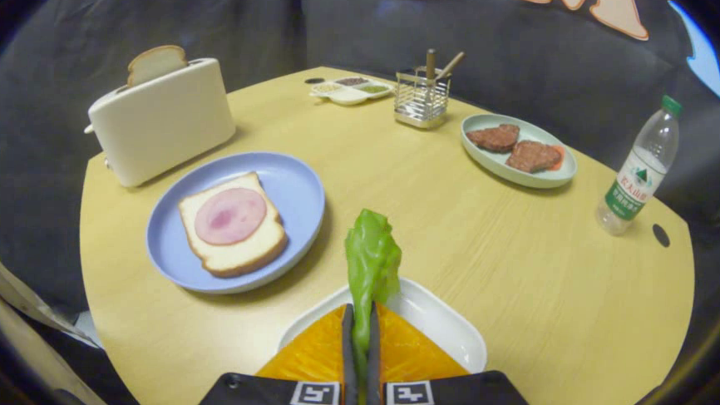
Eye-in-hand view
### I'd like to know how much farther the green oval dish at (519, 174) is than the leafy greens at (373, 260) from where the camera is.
around 16.4 cm

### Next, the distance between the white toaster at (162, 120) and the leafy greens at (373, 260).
around 36.3 cm

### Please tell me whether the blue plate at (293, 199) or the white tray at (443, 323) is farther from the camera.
the blue plate

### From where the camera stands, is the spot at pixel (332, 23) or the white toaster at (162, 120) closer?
the white toaster at (162, 120)

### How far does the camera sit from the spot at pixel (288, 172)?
around 32.3 cm

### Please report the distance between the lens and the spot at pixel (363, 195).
around 32.5 cm

